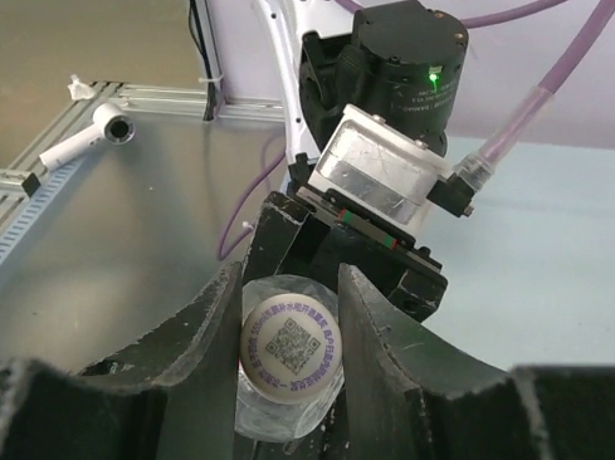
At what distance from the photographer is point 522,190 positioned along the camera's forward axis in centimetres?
68.4

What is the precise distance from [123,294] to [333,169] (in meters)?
0.477

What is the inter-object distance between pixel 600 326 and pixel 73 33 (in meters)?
1.016

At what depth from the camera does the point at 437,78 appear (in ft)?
0.800

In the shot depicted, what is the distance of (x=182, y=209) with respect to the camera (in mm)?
701

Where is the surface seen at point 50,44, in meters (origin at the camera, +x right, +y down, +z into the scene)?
(-0.536, -0.387, 0.995)

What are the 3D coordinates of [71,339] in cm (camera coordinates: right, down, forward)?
(-27.1, 12.6, 55.6)

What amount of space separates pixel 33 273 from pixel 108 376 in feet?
2.138

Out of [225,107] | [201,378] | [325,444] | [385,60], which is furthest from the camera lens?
[225,107]

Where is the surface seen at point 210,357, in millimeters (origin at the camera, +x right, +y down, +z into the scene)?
(-17, 23, 88)

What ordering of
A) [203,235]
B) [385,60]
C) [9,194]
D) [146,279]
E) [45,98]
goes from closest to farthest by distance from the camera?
[385,60] < [146,279] < [203,235] < [9,194] < [45,98]

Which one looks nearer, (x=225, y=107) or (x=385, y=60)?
(x=385, y=60)

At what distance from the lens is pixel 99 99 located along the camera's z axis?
0.916m

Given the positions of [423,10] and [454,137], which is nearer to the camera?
[423,10]

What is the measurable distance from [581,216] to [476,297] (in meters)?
0.202

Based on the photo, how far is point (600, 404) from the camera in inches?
1.30

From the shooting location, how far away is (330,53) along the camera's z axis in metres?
0.353

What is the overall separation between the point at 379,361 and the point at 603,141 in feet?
2.815

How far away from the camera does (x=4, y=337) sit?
0.564 meters

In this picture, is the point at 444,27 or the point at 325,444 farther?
the point at 325,444

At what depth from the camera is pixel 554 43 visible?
0.696 meters

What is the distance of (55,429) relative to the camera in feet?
0.127

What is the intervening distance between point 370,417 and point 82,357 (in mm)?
543
